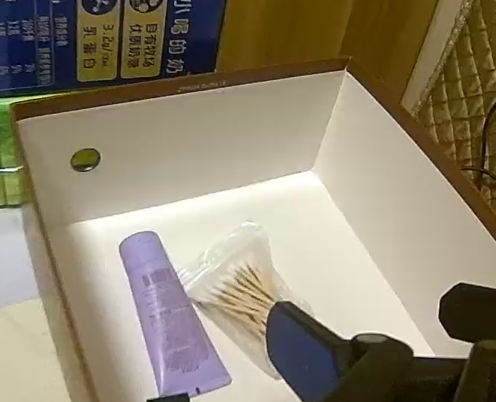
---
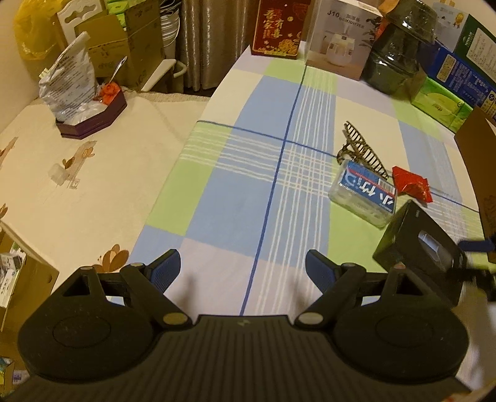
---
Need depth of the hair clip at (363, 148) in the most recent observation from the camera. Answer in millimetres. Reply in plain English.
In camera coordinates, the hair clip at (363, 148) in the most recent observation has a depth of 306 millimetres.
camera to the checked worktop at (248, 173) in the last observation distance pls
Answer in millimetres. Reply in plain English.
The checked worktop at (248, 173) in the last observation lies at roughly 280 millimetres from the camera.
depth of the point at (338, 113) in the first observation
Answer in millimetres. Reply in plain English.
The point at (338, 113) in the first observation lies at roughly 429 millimetres from the camera.
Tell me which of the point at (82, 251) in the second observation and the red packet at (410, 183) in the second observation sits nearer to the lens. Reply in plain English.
Of the two, the point at (82, 251) in the second observation and the red packet at (410, 183) in the second observation, the one nearest the camera is the red packet at (410, 183) in the second observation.
